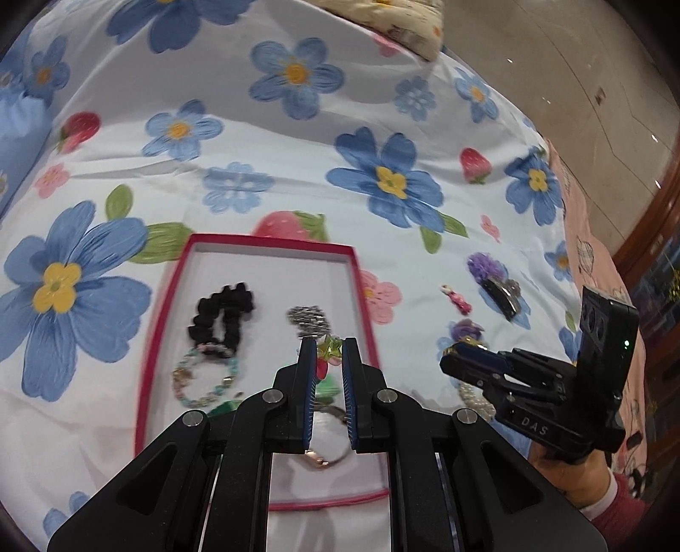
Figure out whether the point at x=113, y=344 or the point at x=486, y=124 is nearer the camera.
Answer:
The point at x=113, y=344.
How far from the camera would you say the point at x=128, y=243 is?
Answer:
10.2 inches.
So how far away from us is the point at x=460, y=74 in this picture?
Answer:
17.5 inches.
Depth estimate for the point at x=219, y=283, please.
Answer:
11.3 inches.
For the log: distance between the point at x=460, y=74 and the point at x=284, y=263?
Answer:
25.2 inches.
